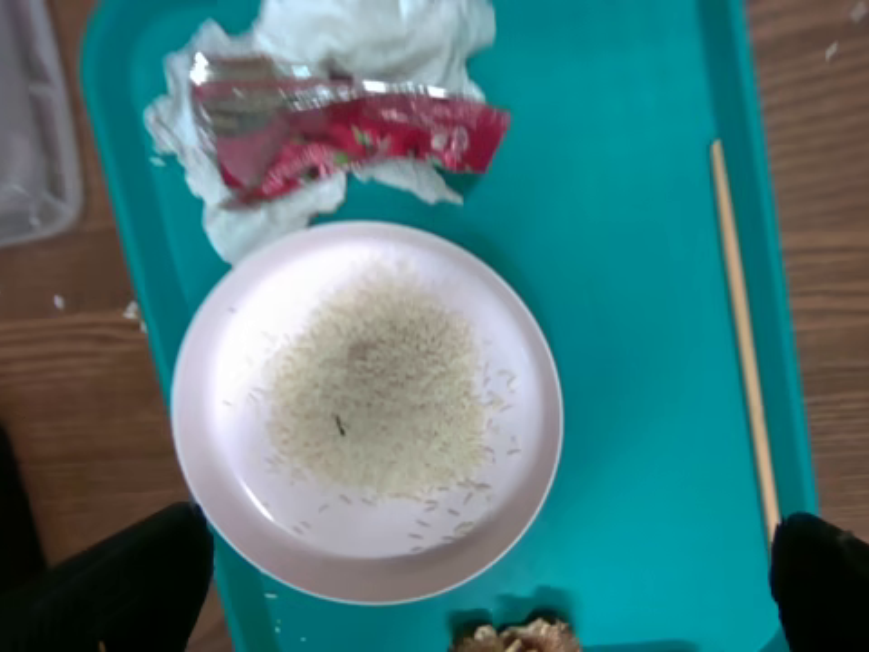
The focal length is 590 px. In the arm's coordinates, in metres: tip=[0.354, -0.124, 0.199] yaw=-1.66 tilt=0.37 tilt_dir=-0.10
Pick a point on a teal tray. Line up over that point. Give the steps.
Teal tray: at (620, 78)
Going straight down, the gripper lands at: (491, 362)
Gap right in the picture ≈ 0.059 m
Gap up in the picture ≈ 0.136 m
Picture right, in the arm's axes = (cos(yaw), sin(yaw)) = (cos(-1.66), sin(-1.66)) = (-0.089, -0.996)
Picture up, in the arm's axes = (-sin(yaw), cos(yaw)) = (0.996, -0.089)
Move = gap right × picture right + gap up × picture up = 0.059 × (-0.089, -0.996) + 0.136 × (0.996, -0.089) = (0.130, -0.071) m
Target = tip + move = (0.354, -0.124) + (0.130, -0.071) = (0.484, -0.195) m
Distance to move = √(0.130² + (-0.071)²) = 0.148 m
Lined up before the move (within 0.02 m)? 0.148 ≥ 0.02, so no
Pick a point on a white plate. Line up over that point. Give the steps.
White plate: at (334, 544)
Going straight down, the gripper lands at: (491, 362)
Gap right in the picture ≈ -0.081 m
Gap up in the picture ≈ -0.096 m
Picture right, in the arm's axes = (cos(yaw), sin(yaw)) = (cos(-1.66), sin(-1.66)) = (-0.089, -0.996)
Picture up, in the arm's axes = (-sin(yaw), cos(yaw)) = (0.996, -0.089)
Move = gap right × picture right + gap up × picture up = -0.081 × (-0.089, -0.996) + (-0.096) × (0.996, -0.089) = (-0.088, 0.089) m
Target = tip + move = (0.354, -0.124) + (-0.088, 0.089) = (0.266, -0.035) m
Distance to move = √((-0.088)² + 0.089²) = 0.125 m
Lined up before the move (within 0.02 m)? 0.125 ≥ 0.02, so no
